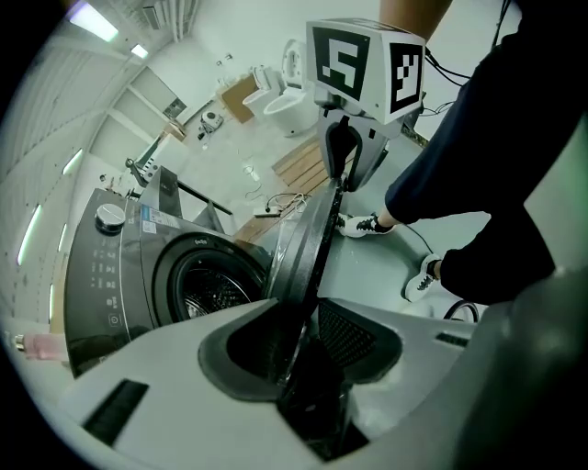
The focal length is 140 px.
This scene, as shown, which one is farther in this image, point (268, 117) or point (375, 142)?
point (268, 117)

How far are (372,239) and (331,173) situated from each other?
0.661 m

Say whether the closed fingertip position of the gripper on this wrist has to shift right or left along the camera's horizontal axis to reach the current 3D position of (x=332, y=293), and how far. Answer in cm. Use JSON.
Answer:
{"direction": "right", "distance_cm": 18.9}

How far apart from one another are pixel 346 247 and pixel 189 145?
155.23 inches

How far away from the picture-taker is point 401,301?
0.603 m

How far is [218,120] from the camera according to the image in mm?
2186

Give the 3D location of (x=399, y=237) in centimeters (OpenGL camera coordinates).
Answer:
(59.3, -1.9, -69.2)

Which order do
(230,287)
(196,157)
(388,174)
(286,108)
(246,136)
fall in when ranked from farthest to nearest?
(196,157)
(246,136)
(286,108)
(388,174)
(230,287)

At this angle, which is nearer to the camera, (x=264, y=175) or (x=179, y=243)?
(x=179, y=243)

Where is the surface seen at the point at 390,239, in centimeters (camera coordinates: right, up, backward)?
(54.1, -3.0, -70.3)

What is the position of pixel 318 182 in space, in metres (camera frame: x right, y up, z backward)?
(0.171, 0.396, -1.016)

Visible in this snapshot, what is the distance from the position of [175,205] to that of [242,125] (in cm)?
226.1

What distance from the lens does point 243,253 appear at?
22.37 inches

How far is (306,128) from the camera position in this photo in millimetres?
1467

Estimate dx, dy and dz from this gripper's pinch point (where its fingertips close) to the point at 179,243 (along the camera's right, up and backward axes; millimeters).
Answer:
(-307, 28, -185)

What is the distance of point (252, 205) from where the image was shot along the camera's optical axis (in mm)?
1385

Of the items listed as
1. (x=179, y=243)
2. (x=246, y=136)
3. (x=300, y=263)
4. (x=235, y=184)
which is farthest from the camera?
(x=246, y=136)

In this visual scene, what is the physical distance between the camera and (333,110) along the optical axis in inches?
5.20

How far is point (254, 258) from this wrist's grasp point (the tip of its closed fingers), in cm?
54.9

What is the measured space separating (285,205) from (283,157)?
0.756 metres

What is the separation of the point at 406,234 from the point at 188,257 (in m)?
0.996

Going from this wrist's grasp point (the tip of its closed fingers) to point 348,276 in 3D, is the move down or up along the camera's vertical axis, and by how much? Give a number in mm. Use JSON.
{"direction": "down", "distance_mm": 180}

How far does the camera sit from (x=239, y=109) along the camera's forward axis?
1.802m

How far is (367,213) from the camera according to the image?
0.769 meters

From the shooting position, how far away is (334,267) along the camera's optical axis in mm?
744

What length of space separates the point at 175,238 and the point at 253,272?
1.061 ft

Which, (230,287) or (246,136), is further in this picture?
(246,136)
